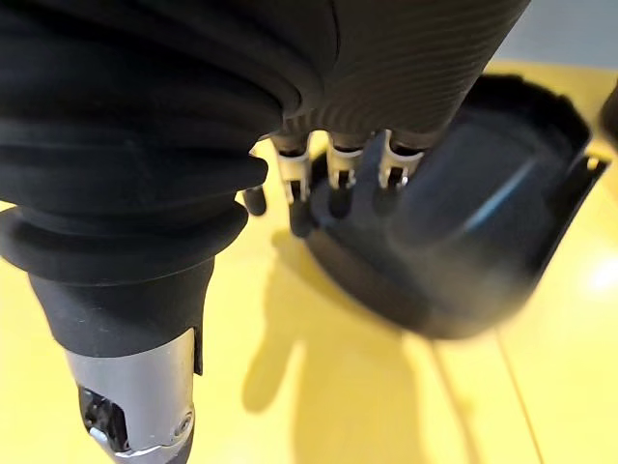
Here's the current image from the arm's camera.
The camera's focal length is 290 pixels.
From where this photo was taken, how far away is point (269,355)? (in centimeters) approximately 19.1 cm
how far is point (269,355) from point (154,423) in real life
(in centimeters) approximately 12.2 cm
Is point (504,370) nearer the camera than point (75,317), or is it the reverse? point (75,317)
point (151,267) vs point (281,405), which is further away point (281,405)
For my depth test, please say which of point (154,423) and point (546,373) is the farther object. point (546,373)
